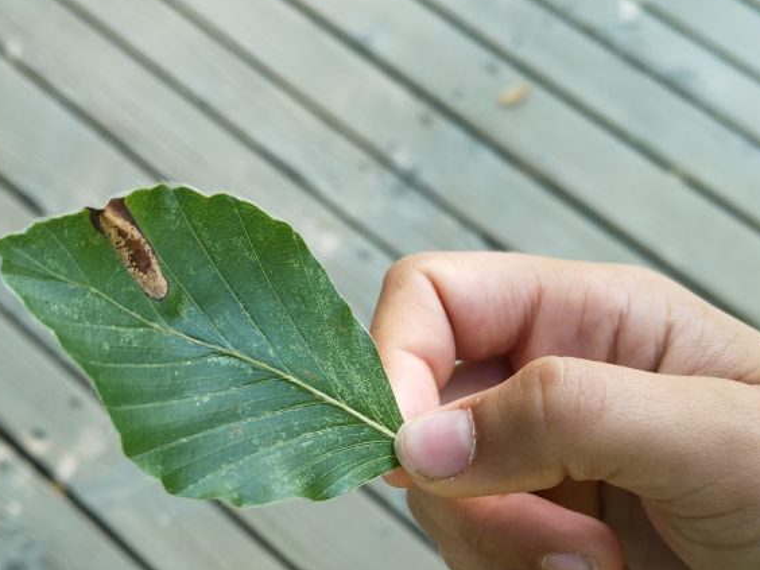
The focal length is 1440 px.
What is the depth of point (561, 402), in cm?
21.8
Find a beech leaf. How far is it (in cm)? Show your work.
Position in the image: (212, 345)
Opposite edges: (41, 221), (388, 469)
Span in pixels = √((388 - 41)² + (469 - 221)²) = 427 px
True span ≈ 6.5 cm
Distance = focal length · true span / span in pixels = 1440 · 6.5 / 427 = 21.9 cm
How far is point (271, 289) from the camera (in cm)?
22.1
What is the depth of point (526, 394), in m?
0.221
